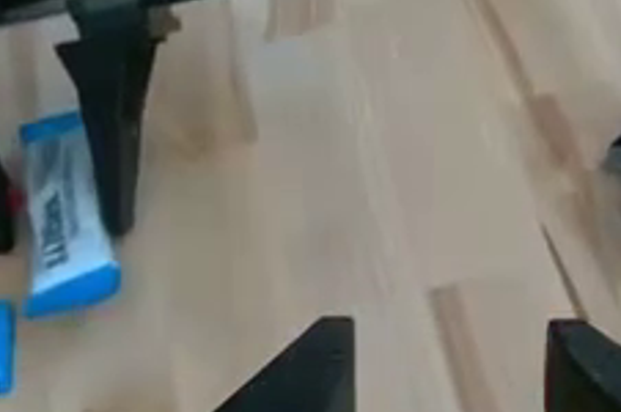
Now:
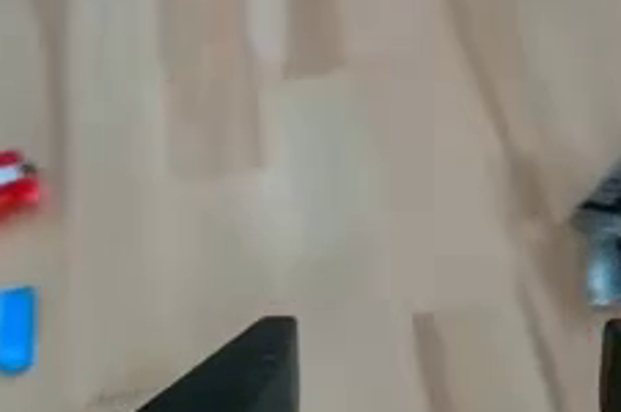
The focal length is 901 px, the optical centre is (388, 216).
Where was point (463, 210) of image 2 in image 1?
[479, 164]
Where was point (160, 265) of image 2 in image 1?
[145, 261]
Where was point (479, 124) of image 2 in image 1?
[490, 65]
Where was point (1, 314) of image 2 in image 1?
out of view
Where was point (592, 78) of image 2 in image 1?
out of view
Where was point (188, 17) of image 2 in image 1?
out of view
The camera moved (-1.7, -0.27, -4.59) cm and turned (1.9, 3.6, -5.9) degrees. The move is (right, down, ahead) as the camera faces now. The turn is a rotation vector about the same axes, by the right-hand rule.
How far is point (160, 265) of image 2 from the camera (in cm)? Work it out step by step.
Match in image 1: (145, 261)
Lens distortion: small
Corrected for the turn = (145, 261) rotated by (-1.9, -3.6, 5.9) degrees = (78, 263)
Shift in x = 78 - 160 = -82 px
Pixels from centre = 78 - 388 = -310 px
Depth = (focal length * move right - pixels from centre * move ahead) / shift = (901 * (-1.7) - (-310) * (-4.59)) / (-82) = (-1531.7 - 1422.9) / (-82) = -2954.6 / (-82) = 36.0 cm
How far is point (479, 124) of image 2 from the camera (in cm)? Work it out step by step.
Match in image 1: (490, 65)
Lens distortion: small
Corrected for the turn = (490, 65) rotated by (-1.9, -3.6, 5.9) degrees = (446, 105)
Shift in x = 446 - 479 = -33 px
Pixels from centre = 446 - 388 = 58 px
Depth = (focal length * move right - pixels from centre * move ahead) / shift = (901 * (-1.7) - 58 * (-4.59)) / (-33) = (-1531.7 - (-266.22)) / (-33) = -1265.48 / (-33) = 38.3 cm
